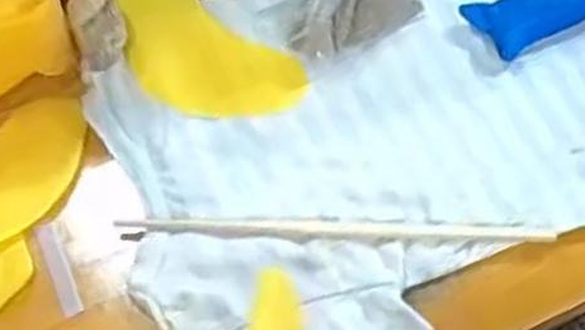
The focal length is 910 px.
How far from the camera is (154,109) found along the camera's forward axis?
1.724 ft

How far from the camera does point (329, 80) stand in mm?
529

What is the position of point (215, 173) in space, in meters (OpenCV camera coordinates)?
(-0.041, 0.005, 0.498)

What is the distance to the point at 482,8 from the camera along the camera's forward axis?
0.53m

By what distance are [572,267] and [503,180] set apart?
5.7 centimetres

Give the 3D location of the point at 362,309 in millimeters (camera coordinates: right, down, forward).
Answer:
(34, 70, 440)

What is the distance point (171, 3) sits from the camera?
544 millimetres

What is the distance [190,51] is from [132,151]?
7.0 centimetres

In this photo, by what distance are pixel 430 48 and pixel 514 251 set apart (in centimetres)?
14.0

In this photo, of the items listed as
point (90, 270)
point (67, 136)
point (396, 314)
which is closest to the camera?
point (396, 314)

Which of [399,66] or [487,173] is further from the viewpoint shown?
[399,66]

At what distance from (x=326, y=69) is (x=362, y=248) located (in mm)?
124

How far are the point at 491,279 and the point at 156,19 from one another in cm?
24.7

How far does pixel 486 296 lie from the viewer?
0.45 m

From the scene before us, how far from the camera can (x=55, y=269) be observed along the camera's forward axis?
0.48m

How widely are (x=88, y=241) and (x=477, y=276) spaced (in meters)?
0.20

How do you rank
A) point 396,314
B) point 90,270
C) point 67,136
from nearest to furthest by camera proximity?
point 396,314 → point 90,270 → point 67,136

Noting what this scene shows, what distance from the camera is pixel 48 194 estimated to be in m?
0.51

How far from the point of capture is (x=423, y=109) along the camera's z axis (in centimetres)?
50.6

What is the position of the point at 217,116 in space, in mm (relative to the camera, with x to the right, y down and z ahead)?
(-41, -27, 521)

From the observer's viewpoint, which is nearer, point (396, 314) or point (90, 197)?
point (396, 314)

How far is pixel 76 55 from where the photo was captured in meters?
0.54
